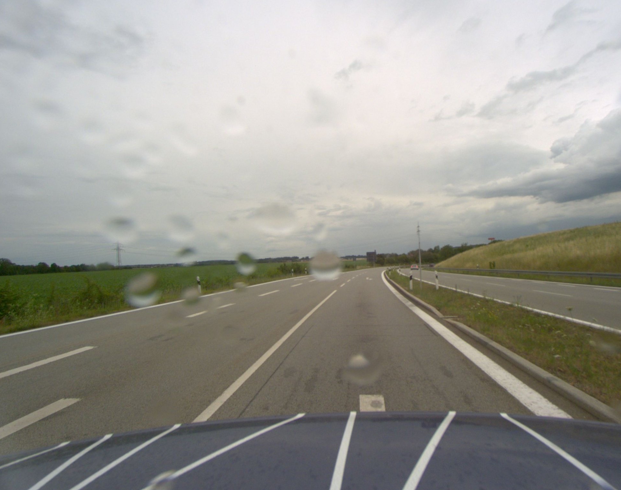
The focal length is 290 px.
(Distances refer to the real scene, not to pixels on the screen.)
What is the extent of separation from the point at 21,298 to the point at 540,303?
63.4 feet

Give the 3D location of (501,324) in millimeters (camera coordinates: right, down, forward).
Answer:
(5056, 2078, 6928)

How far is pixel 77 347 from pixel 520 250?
49974 millimetres

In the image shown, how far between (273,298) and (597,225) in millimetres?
54869

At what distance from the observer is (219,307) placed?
12183mm

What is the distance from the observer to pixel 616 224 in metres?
36.8

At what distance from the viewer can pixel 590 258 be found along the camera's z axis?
2287cm

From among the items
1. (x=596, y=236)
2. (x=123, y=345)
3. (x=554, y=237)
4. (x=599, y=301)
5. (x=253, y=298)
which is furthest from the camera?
(x=554, y=237)

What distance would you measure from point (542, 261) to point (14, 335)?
37.5 m

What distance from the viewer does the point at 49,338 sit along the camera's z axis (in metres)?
8.50

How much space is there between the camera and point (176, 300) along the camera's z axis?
51.0 ft

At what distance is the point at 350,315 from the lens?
911 cm

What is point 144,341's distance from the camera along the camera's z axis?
23.1 ft

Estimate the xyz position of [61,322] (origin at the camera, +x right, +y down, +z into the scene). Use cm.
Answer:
(-786, 257, 1063)

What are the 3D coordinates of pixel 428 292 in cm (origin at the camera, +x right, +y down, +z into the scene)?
(656, 259, 1521)

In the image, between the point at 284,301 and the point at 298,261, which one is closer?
the point at 284,301

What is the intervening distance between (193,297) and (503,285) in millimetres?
19252

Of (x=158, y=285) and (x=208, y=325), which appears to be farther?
(x=158, y=285)

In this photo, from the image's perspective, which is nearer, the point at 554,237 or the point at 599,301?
the point at 599,301

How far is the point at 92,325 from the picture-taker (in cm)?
989

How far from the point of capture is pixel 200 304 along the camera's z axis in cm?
1340

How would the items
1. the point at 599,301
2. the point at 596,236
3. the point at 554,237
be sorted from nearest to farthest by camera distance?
the point at 599,301 < the point at 596,236 < the point at 554,237

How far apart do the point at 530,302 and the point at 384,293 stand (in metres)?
6.97
